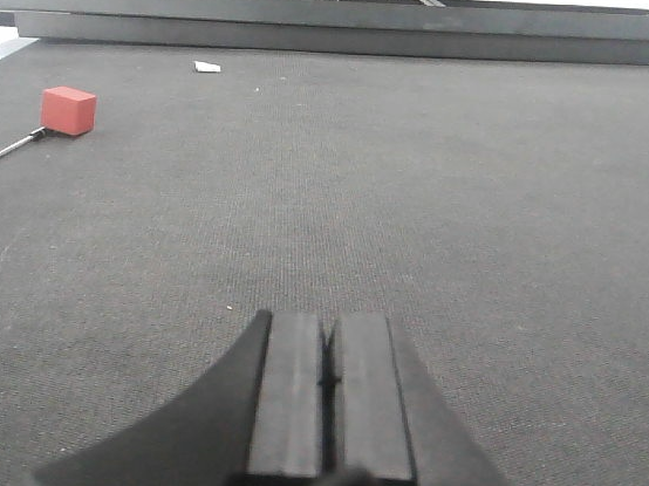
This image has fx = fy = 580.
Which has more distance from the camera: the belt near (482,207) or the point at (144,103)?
The point at (144,103).
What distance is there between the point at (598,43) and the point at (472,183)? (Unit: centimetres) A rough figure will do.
68 centimetres.
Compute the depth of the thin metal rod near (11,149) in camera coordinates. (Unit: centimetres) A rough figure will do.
51 centimetres.
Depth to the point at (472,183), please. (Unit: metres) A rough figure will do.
0.52 metres.
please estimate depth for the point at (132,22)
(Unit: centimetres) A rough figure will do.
92 centimetres.
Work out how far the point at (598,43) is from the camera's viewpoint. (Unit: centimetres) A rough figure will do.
103 centimetres.
